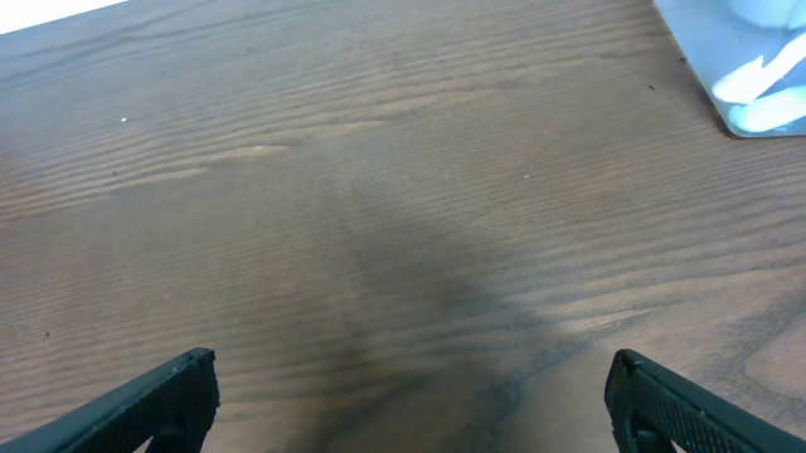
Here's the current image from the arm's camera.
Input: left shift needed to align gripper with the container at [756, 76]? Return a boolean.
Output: false
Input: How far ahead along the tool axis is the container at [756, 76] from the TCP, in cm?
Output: approx. 19.1 cm
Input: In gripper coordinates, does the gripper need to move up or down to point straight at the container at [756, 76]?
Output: up
